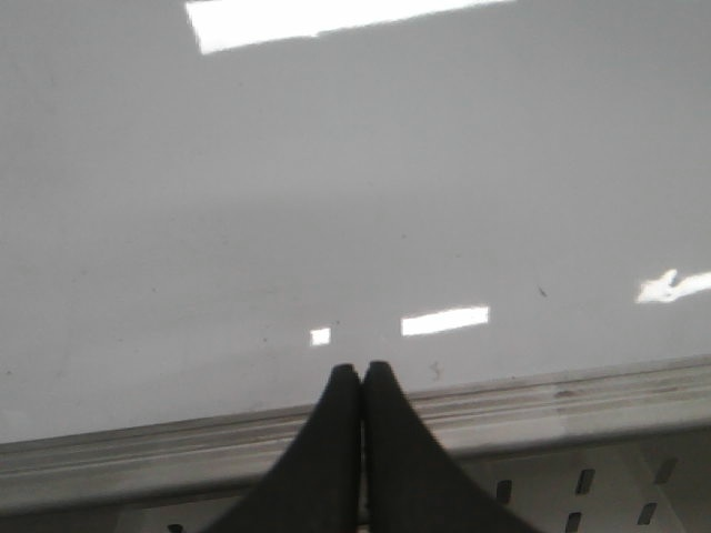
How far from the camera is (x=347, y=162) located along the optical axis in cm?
17.1

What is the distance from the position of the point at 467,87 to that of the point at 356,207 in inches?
2.05

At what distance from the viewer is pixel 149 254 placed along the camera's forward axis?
169 mm

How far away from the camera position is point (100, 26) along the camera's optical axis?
0.567 ft

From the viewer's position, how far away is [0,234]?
169 millimetres

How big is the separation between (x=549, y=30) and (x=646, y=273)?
0.271 ft

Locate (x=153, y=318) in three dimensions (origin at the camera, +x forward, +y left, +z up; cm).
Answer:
(16.7, 6.3, -1.9)

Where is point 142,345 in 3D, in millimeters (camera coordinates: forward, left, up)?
(167, 66, -28)

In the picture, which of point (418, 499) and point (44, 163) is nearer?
point (418, 499)

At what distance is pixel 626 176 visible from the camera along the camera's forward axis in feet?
0.565

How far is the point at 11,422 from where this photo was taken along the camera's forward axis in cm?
16.4

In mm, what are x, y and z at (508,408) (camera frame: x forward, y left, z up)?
(165, -45, -46)

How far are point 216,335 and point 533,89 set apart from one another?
126 millimetres

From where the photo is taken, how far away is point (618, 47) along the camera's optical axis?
174 mm

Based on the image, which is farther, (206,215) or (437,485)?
(206,215)

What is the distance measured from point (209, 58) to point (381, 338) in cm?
10.3

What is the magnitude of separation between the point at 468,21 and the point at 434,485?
0.490 ft

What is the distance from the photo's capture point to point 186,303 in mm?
168

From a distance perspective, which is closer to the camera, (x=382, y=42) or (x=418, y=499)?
(x=418, y=499)

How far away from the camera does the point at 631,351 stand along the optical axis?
16.9cm

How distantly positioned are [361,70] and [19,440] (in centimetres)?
15.3
